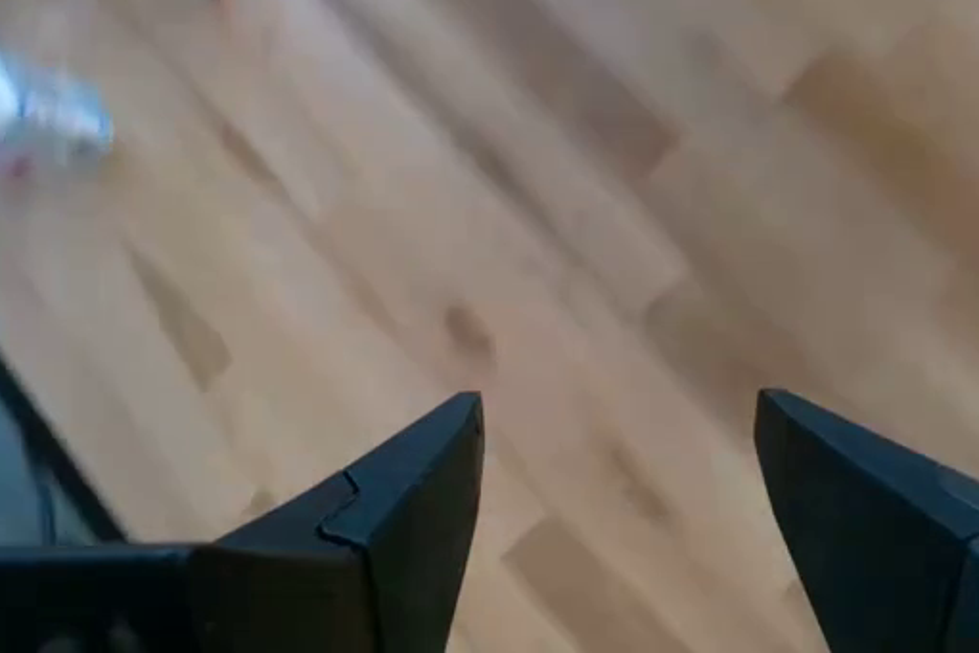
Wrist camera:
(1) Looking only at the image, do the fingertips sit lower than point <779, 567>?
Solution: no
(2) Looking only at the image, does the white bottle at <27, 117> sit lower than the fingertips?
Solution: no
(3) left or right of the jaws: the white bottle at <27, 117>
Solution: left
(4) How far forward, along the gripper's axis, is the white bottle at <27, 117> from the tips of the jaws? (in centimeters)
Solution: 25.7
